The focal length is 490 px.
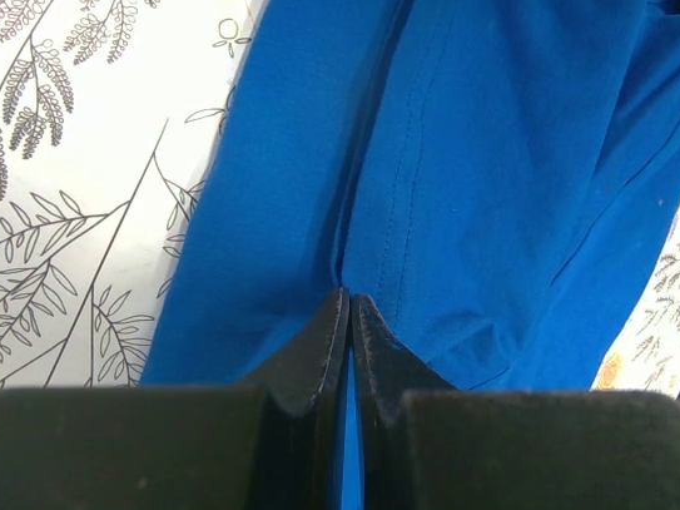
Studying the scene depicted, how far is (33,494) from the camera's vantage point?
0.099 ft

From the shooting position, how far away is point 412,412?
3.3 cm

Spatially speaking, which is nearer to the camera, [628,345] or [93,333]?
[93,333]

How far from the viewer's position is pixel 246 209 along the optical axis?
0.148 meters

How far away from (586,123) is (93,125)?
0.533ft

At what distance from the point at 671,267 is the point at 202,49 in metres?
0.318

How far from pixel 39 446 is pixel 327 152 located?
132 millimetres

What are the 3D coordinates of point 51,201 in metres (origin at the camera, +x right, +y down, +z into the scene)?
(-0.075, -0.014, 0.130)

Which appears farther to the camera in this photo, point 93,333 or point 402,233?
point 402,233

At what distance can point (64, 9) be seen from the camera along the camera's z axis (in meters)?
0.119

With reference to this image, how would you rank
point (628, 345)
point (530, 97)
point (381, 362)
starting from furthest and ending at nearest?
point (628, 345)
point (530, 97)
point (381, 362)

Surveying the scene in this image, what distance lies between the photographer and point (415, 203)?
0.550 ft

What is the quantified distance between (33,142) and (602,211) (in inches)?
8.25

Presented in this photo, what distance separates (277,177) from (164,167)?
0.106 feet

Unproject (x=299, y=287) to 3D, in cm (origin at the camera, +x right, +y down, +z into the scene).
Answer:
(-1.3, 1.1, 16.1)

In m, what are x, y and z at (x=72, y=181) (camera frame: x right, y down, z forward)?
(-0.071, -0.020, 0.130)

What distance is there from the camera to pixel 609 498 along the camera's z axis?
2.9 centimetres

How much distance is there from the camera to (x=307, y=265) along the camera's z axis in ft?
0.526

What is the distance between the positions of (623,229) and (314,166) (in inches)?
6.29

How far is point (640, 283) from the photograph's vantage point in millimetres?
246

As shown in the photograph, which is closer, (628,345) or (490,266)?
(490,266)

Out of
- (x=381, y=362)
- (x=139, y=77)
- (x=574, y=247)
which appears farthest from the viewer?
(x=574, y=247)

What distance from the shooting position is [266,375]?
3.33 inches
